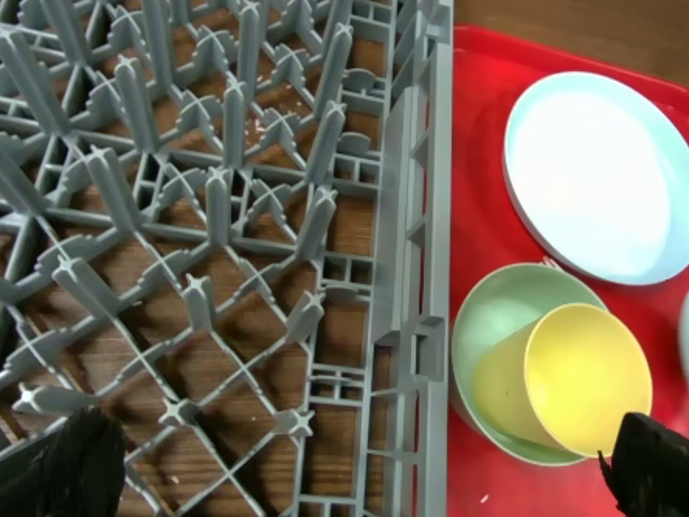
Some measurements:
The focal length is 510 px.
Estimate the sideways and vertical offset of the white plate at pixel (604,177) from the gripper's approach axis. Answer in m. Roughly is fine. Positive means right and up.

(0.19, -0.05)

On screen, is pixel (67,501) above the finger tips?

no

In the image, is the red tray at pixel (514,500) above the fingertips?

no

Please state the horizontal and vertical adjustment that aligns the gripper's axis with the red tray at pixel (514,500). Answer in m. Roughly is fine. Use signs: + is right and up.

(0.09, -0.20)

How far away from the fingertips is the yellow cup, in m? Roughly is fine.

0.25

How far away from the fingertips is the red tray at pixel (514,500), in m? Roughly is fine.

0.26

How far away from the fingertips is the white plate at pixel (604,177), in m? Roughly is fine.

0.39

